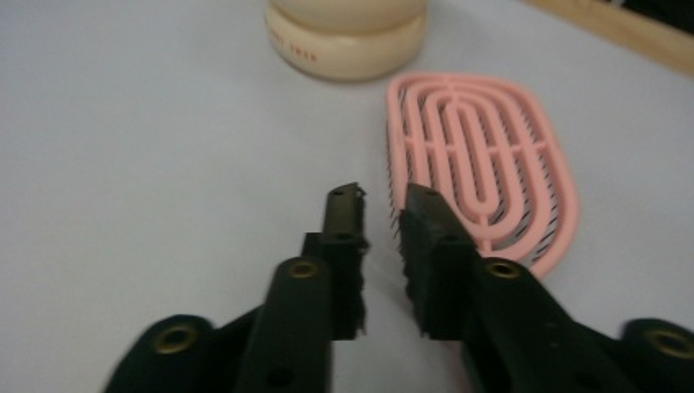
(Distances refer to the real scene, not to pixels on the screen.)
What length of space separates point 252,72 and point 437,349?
183 millimetres

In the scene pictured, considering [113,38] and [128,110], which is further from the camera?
[113,38]

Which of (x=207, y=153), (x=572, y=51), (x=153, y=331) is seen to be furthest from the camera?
(x=572, y=51)

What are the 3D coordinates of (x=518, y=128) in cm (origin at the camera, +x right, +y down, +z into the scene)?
(7.6, -3.0, 15.7)

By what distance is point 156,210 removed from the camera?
165mm

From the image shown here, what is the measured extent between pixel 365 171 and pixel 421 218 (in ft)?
0.323

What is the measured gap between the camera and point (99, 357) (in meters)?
0.131

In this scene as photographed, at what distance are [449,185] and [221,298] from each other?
0.103 metres

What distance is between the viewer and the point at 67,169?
0.572ft

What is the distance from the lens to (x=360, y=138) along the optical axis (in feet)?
0.637

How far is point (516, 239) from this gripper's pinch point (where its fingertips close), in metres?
0.064

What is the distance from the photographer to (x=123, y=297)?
0.470 feet

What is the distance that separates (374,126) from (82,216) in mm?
149

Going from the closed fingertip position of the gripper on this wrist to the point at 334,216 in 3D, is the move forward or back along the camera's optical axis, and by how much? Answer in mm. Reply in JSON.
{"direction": "back", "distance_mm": 22}

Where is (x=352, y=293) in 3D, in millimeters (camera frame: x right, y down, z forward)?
(1, 22, 82)

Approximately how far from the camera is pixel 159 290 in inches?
5.72

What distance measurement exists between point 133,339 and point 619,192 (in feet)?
0.772

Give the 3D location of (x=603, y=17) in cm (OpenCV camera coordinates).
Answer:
(22.2, -15.5, 30.6)

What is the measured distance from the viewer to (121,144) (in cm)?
18.4

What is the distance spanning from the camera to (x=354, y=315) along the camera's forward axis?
83 millimetres

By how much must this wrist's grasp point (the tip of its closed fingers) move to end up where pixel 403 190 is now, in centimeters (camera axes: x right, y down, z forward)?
(1.1, -0.8, 1.0)

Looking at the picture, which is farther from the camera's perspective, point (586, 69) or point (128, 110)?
point (586, 69)

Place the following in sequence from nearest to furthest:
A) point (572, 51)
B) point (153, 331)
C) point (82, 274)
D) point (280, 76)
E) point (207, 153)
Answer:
point (153, 331) < point (82, 274) < point (207, 153) < point (280, 76) < point (572, 51)

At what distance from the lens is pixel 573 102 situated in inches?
8.58

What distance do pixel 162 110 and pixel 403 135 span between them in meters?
0.137

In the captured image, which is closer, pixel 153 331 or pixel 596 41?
pixel 153 331

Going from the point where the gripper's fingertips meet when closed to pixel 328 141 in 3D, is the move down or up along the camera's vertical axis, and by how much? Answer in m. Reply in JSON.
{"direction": "up", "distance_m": 0.036}
